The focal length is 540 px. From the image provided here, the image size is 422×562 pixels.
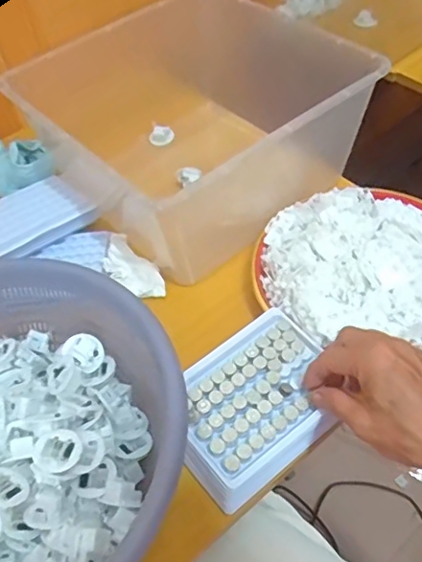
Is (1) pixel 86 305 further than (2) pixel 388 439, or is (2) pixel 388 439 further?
(1) pixel 86 305

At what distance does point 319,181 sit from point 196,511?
1.247 feet

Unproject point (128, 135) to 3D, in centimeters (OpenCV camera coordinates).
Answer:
(-10.6, -18.7, 69.8)

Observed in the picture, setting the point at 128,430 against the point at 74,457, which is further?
the point at 128,430

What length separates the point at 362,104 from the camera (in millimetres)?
572

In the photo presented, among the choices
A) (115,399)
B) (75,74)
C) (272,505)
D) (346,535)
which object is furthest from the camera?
(346,535)

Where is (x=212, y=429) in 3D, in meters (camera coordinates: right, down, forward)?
(0.001, 0.111, 0.397)

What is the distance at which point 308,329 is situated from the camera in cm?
47.0

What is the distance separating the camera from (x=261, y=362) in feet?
1.397

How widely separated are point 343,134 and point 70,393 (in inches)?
15.66

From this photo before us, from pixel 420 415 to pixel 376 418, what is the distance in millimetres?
28

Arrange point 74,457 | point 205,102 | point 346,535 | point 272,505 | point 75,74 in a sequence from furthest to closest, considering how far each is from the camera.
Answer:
point 346,535 → point 205,102 → point 75,74 → point 272,505 → point 74,457

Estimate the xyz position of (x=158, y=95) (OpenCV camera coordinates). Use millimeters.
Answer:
(-67, -239, 699)

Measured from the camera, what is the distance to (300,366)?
42.6 centimetres

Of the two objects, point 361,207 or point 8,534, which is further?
point 361,207

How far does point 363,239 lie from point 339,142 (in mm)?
148

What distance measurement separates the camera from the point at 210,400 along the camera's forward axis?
40.9 cm

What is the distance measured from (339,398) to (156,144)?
0.453m

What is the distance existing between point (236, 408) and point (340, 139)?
1.120 ft

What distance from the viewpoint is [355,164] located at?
3.972 feet

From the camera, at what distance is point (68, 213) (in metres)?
0.588

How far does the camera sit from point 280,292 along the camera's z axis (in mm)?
506

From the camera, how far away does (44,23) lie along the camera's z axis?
2.333 feet
